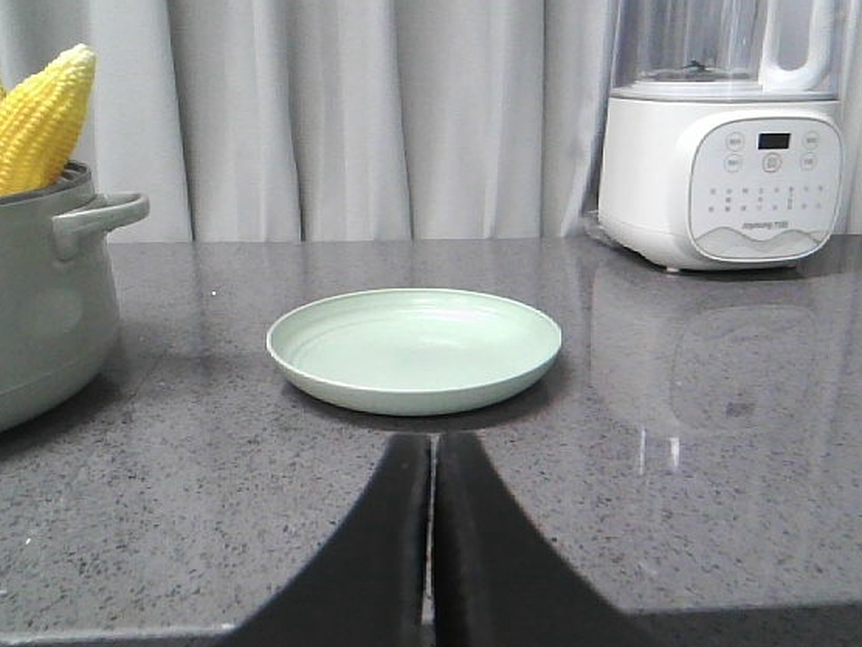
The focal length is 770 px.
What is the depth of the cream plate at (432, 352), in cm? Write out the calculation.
Physical size ≈ 18.2 cm
Opposite edges: (270, 352), (557, 352)
Apparent size = 557 - 270 = 287 px
Distance from the camera = focal length * physical size / apparent size = 770 * 18.2 / 287 = 48.8 cm
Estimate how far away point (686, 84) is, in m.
0.720
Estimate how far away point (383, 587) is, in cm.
7.5
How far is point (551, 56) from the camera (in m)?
0.851
